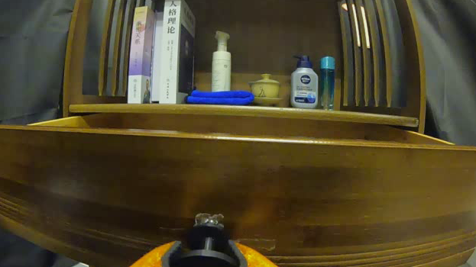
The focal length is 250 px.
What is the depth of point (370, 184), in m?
0.13
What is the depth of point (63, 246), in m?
0.18
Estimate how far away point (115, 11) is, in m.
0.45
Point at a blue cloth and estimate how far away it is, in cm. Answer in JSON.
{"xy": [200, 98], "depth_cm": 49.3}
